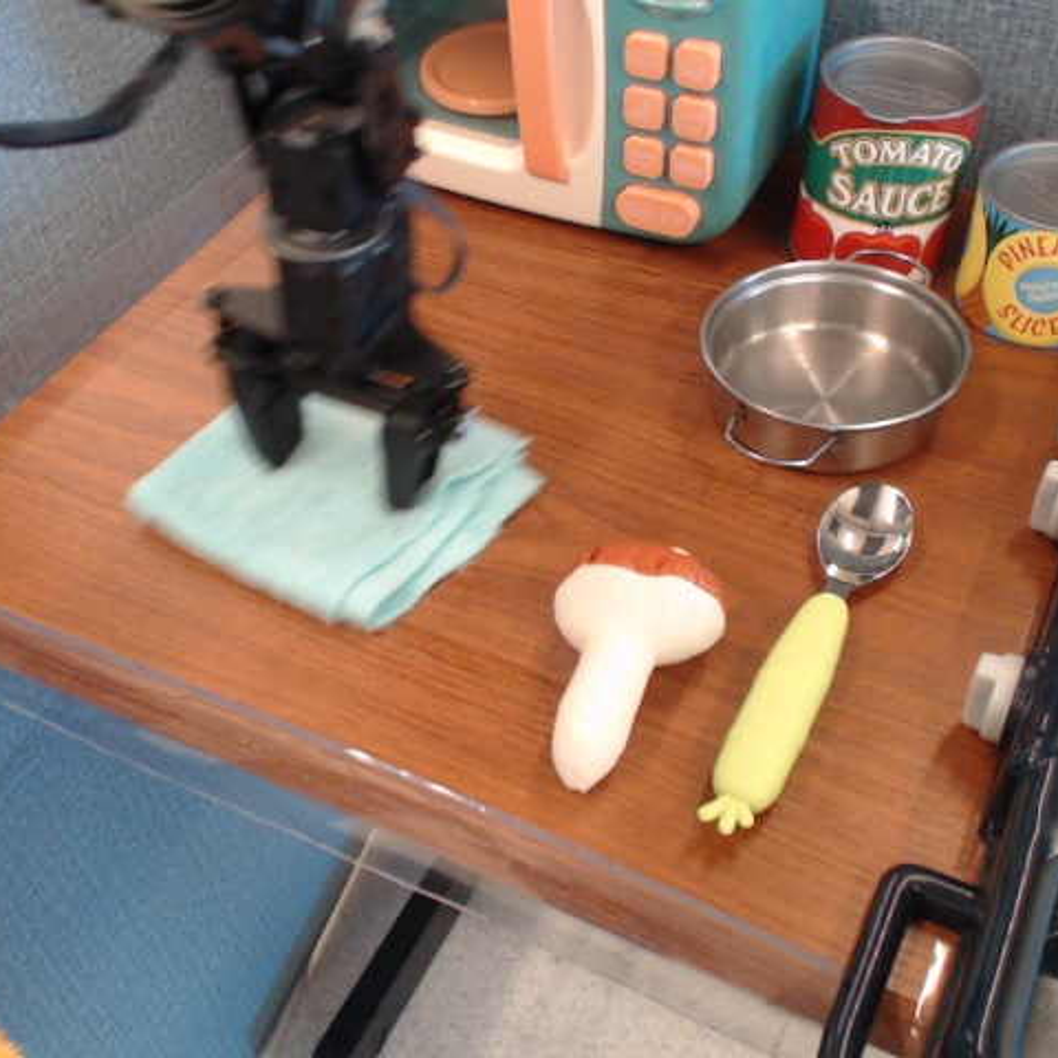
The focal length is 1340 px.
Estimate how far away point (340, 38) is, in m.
0.369
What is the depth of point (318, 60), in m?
0.361
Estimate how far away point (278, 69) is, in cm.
37.6
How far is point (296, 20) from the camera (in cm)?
35.0
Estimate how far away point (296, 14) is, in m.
0.350
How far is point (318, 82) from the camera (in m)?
0.382
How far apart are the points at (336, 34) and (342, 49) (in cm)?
0.7
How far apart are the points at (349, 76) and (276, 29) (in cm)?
4.3
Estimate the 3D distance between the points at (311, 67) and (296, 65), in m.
0.005
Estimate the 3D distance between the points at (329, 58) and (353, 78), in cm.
2.0
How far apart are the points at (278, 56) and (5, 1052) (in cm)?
25.2
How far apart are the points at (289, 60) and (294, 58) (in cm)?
0.4
